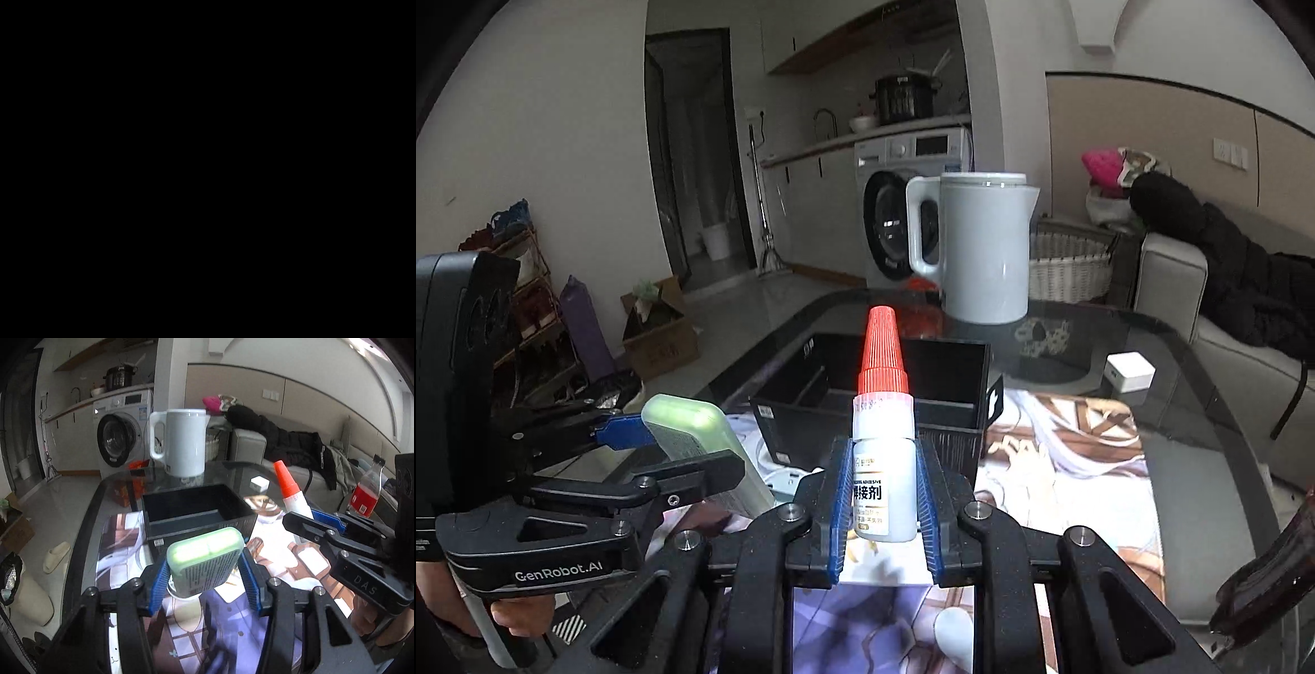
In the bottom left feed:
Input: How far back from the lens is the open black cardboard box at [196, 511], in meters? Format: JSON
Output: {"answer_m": 0.344}
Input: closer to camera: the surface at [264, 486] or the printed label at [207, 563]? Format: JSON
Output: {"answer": "printed label at [207, 563]"}
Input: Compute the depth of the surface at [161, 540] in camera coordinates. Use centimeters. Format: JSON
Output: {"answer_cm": 20.0}
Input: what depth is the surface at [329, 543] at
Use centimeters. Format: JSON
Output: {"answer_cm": 9.2}
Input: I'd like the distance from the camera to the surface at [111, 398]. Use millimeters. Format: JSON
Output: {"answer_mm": 897}
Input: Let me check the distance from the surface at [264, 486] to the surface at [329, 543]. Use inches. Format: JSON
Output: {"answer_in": 16.0}
